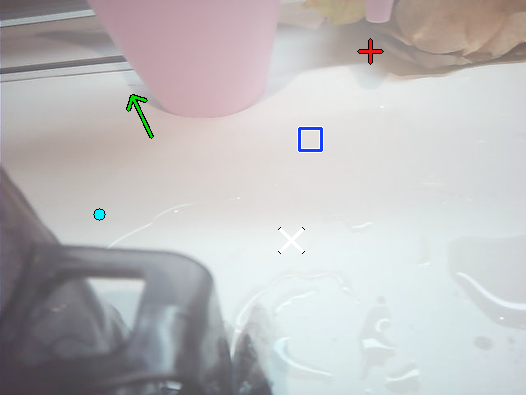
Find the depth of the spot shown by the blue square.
approx. 22.6 centimetres
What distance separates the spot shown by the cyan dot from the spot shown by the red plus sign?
approx. 23.0 centimetres
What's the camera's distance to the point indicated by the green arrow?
approx. 29.5 centimetres
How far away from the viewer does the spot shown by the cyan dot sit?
approx. 20.4 centimetres
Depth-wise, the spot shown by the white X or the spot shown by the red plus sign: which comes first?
the spot shown by the white X
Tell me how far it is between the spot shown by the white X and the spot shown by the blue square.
approx. 7.7 centimetres
